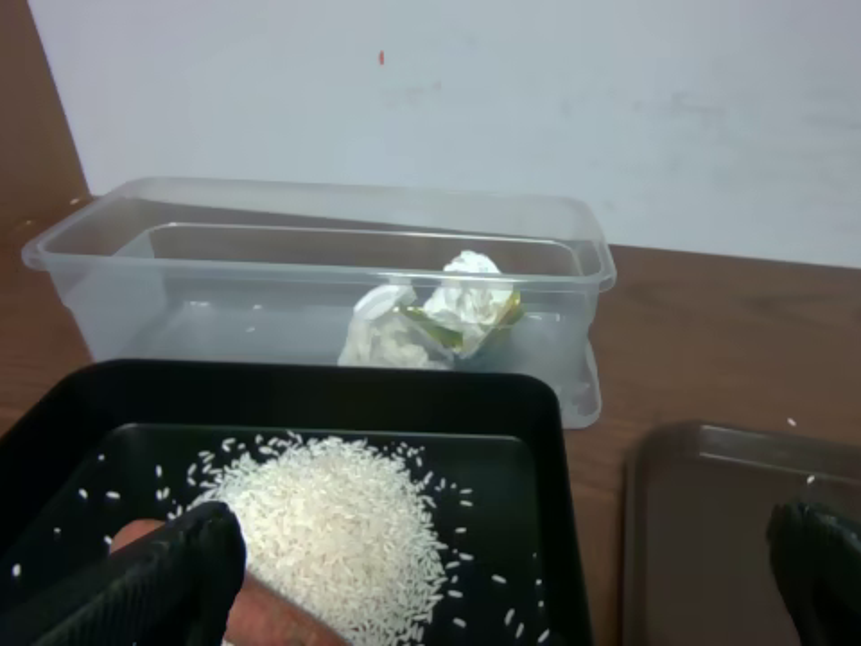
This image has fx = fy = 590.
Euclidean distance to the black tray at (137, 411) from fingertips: 33 centimeters.
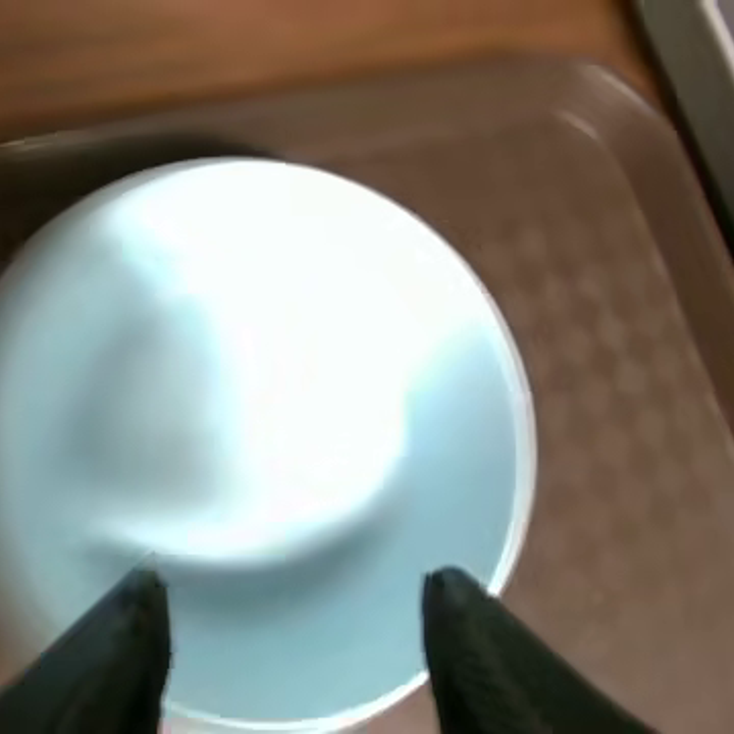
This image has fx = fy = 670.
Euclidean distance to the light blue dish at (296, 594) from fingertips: 8 centimeters.
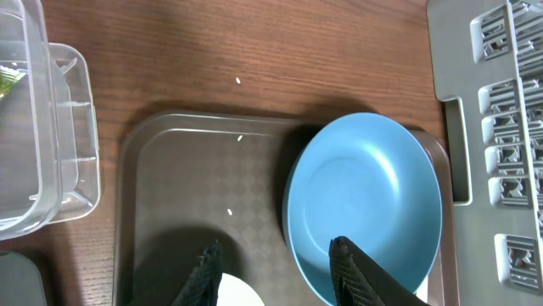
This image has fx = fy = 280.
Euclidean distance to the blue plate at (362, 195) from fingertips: 26 centimeters.
